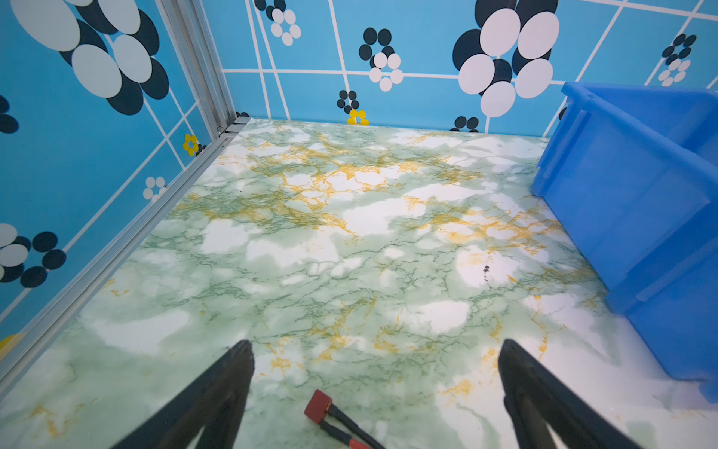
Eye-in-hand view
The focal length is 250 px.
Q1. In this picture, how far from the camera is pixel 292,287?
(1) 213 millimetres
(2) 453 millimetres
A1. (1) 213 millimetres

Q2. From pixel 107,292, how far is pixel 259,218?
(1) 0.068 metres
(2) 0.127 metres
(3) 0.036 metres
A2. (2) 0.127 metres

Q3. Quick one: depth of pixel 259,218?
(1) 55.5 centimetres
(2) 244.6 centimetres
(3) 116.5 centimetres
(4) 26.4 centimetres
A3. (4) 26.4 centimetres

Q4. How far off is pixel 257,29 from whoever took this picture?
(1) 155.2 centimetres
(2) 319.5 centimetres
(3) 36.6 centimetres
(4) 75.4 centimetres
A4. (3) 36.6 centimetres

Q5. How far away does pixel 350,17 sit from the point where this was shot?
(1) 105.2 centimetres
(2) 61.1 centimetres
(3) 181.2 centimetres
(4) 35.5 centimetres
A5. (4) 35.5 centimetres

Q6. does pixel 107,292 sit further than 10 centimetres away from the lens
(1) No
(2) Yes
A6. (2) Yes

